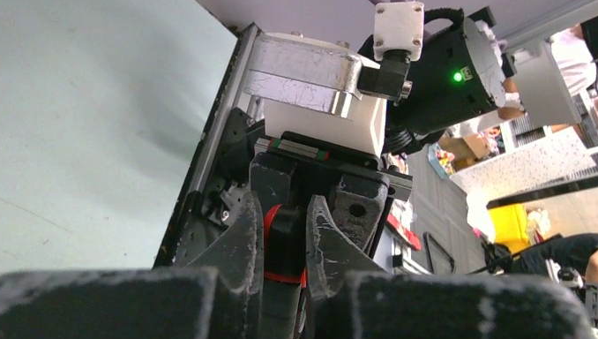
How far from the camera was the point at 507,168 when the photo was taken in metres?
3.930

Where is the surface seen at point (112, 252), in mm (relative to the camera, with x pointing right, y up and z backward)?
(-205, -91, -415)

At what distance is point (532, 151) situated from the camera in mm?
3735

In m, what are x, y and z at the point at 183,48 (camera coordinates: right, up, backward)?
(-0.180, 0.189, -0.581)

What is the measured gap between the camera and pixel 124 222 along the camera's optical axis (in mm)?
434

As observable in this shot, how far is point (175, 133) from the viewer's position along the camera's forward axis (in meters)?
0.523

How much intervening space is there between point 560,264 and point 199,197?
2.404m

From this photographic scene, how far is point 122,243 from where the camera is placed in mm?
425

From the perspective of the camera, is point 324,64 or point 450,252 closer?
point 324,64

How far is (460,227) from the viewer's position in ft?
12.374

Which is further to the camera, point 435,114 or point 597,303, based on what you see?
point 597,303

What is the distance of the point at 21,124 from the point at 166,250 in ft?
0.689

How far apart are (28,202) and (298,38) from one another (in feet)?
1.176

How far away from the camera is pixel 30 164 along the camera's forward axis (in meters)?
0.377

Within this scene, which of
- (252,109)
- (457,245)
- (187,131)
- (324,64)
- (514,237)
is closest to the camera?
(324,64)

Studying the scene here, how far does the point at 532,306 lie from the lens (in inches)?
1.30

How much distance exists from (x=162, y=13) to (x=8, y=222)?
36.7 centimetres

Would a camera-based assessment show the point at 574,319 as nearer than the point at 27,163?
Yes

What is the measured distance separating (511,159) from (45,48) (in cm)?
420.1

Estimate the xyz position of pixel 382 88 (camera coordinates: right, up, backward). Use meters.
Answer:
(0.032, 0.031, -0.144)

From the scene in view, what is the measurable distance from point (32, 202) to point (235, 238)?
1.217 feet

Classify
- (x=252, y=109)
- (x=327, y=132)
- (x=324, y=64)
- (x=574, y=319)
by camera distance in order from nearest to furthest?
(x=574, y=319)
(x=324, y=64)
(x=327, y=132)
(x=252, y=109)

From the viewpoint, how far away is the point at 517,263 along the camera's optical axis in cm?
247.7
